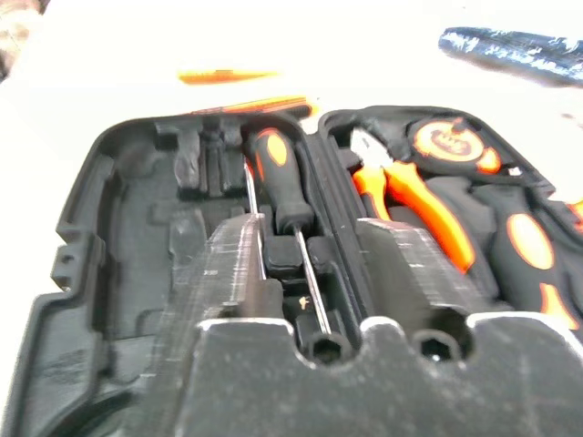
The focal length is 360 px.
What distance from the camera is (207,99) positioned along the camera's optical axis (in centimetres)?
33.0

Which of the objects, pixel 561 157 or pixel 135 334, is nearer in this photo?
pixel 135 334

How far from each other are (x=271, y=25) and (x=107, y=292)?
0.427 m

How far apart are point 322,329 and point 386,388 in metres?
0.118

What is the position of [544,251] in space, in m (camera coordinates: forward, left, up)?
(0.196, -0.140, -0.021)

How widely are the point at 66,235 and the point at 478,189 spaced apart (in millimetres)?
241

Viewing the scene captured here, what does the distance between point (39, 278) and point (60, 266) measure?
0.137 feet

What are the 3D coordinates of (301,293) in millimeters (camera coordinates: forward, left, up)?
(179, -7, -39)

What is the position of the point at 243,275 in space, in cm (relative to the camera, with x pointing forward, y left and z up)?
(7.1, 0.9, -1.2)

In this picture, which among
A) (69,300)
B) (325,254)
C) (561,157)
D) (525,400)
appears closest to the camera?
(525,400)

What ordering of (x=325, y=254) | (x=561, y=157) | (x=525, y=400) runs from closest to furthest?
(x=525, y=400) < (x=325, y=254) < (x=561, y=157)

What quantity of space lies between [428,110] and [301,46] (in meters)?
0.214

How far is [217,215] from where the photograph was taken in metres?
0.217

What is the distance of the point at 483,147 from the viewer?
26.2cm

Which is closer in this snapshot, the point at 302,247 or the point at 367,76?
the point at 302,247

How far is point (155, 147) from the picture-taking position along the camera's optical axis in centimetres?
25.1

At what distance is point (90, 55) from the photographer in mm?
371

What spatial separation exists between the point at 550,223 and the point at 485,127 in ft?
0.309

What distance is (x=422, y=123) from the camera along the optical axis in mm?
280

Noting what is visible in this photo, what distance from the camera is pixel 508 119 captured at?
34.9cm

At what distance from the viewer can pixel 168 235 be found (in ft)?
0.678

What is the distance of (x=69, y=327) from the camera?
0.488ft
